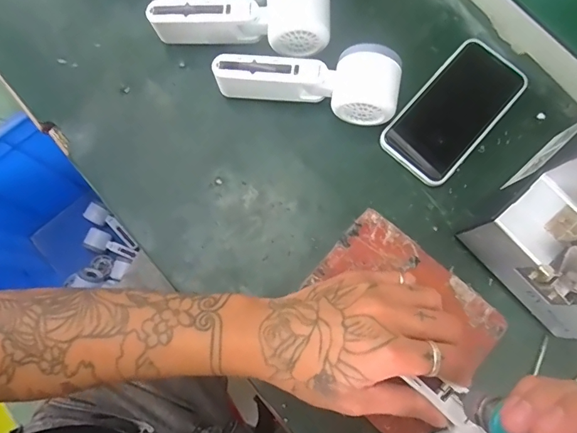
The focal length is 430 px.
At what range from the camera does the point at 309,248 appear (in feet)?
1.295

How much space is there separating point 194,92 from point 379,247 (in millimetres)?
232

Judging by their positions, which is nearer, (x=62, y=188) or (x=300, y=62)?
(x=300, y=62)

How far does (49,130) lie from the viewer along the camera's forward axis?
412 millimetres

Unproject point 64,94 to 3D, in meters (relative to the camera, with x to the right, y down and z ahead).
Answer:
(-0.218, -0.119, 0.418)

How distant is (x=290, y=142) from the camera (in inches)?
16.16

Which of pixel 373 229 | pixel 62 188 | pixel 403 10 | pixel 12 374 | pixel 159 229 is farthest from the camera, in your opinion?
pixel 62 188

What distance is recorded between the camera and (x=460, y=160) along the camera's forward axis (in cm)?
40.1

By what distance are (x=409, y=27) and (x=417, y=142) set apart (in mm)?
133

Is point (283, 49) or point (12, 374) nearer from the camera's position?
point (12, 374)

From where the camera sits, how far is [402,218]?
399mm

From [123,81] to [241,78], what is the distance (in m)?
0.123

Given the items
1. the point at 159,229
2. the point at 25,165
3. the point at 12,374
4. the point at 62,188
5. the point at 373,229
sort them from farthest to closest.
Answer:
the point at 62,188
the point at 25,165
the point at 159,229
the point at 373,229
the point at 12,374

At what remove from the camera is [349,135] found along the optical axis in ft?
1.348

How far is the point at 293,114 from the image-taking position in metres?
0.414

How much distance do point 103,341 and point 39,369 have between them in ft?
0.150

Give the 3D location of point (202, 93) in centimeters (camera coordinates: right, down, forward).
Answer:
(-8.4, -12.0, 41.8)

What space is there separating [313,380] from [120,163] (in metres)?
0.268

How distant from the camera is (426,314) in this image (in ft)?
0.907

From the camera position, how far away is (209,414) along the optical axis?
1.699 feet

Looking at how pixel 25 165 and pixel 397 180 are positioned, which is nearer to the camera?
pixel 397 180

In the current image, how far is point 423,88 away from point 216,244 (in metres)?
0.246

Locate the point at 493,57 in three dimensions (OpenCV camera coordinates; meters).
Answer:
(0.201, -0.156, 0.420)
